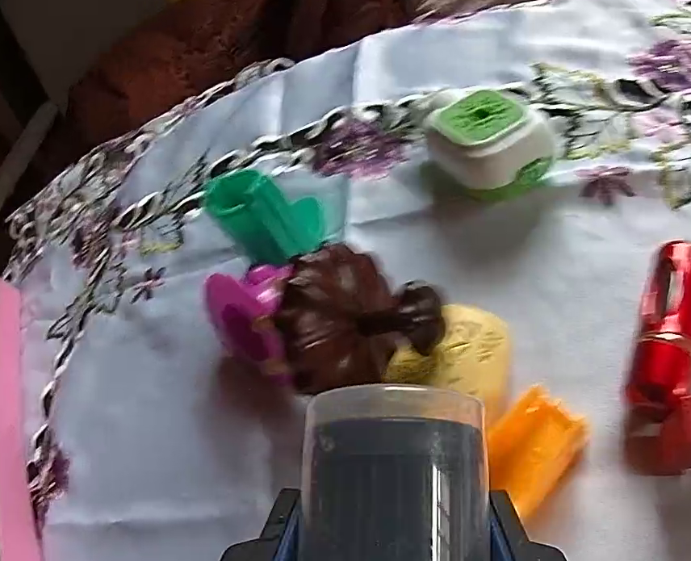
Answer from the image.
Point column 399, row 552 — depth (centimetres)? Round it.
Approx. 8 centimetres

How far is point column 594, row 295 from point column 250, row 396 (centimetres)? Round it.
Approx. 16 centimetres

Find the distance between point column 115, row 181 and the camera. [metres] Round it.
Approx. 0.42 metres

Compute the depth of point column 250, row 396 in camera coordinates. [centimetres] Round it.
Approx. 22 centimetres

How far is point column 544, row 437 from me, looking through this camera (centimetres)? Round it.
Approx. 15 centimetres

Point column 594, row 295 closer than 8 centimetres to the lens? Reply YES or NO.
NO

